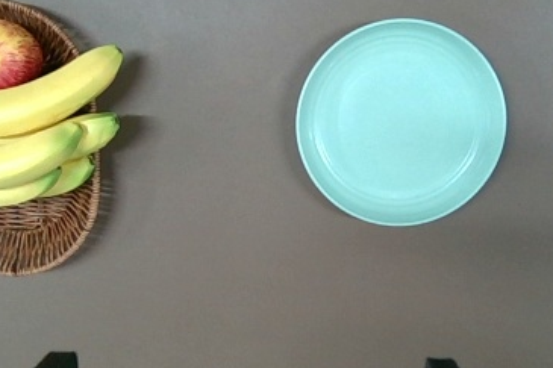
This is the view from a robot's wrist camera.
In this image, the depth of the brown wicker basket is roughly 620 millimetres.
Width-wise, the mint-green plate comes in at 196 millimetres.
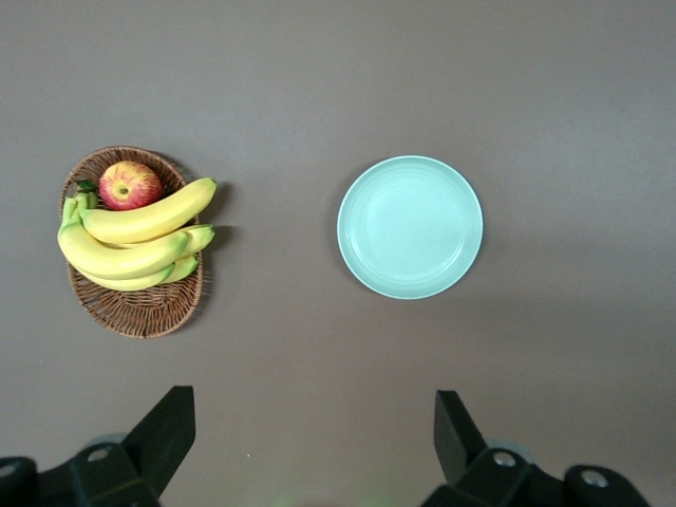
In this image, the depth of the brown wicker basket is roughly 623 millimetres.
